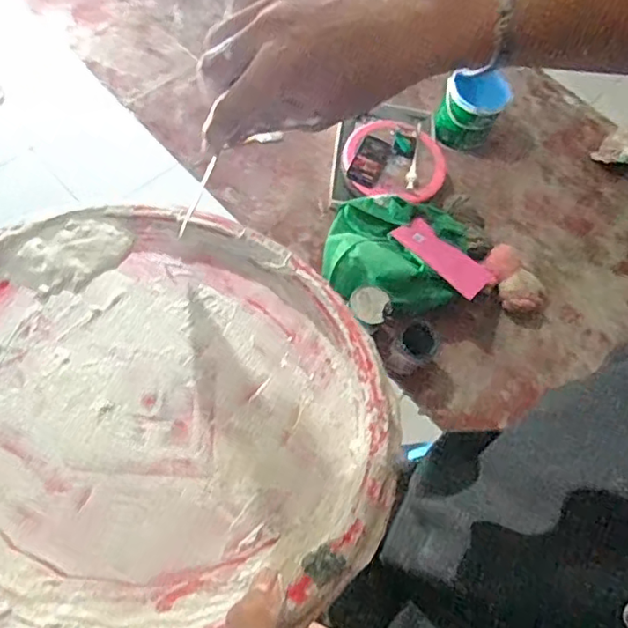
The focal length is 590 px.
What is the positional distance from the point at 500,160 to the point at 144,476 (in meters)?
1.844

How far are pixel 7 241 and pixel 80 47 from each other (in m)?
1.715

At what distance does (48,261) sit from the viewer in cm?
38.3

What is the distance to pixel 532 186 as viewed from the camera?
6.150ft

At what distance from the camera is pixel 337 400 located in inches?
15.61

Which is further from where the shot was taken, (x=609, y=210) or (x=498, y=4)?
(x=609, y=210)

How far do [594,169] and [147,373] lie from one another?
1904 millimetres

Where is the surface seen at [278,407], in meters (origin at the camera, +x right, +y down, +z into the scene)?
(-0.023, 0.060, 0.380)

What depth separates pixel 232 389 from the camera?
0.378m

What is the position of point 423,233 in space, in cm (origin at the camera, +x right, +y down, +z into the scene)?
(29.2, -21.8, 159.9)

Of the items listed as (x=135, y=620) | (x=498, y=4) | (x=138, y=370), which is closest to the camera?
(x=135, y=620)

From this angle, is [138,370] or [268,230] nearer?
[138,370]

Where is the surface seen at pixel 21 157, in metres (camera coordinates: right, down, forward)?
(-0.869, -0.466, 1.659)

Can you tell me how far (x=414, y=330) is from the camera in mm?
1523

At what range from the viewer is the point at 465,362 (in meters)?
1.573

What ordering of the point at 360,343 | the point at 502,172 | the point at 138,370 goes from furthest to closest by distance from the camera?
the point at 502,172, the point at 360,343, the point at 138,370

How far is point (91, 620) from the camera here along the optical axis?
10.98 inches

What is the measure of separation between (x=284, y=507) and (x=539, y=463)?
16.3 centimetres

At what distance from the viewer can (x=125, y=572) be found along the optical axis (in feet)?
0.975

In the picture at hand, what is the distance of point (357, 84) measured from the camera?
334mm

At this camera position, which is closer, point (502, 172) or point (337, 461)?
point (337, 461)

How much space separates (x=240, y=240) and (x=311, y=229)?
4.038 ft

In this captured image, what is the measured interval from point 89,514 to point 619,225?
6.314 feet
